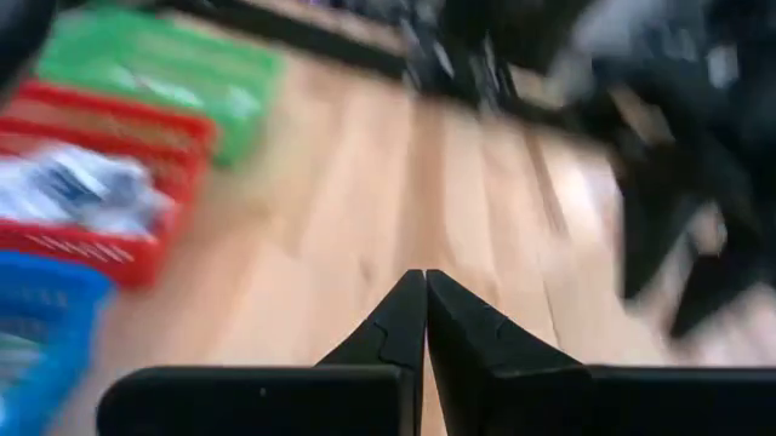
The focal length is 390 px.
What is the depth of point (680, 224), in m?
0.19
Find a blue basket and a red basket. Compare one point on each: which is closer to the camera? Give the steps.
Blue basket: at (52, 291), depth: about 16.7 cm
Red basket: at (114, 126), depth: about 25.8 cm
Depths: 16.7 < 25.8
Closer: blue basket
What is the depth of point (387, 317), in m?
0.07
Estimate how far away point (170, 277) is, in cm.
23.5
